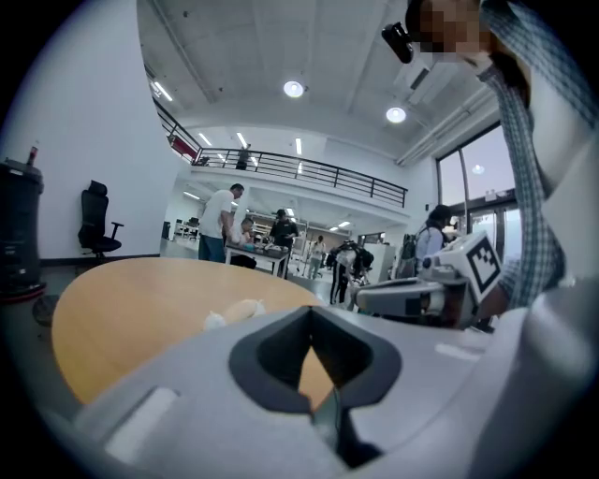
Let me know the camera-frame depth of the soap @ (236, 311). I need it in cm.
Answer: About 29.0 cm
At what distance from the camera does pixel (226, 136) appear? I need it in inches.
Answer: About 149.5 in
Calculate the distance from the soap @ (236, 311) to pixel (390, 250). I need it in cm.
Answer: About 382.0 cm
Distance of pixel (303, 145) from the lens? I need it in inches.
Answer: About 154.3 in
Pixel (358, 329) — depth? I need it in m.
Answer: About 0.064 m
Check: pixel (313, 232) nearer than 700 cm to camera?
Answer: Yes
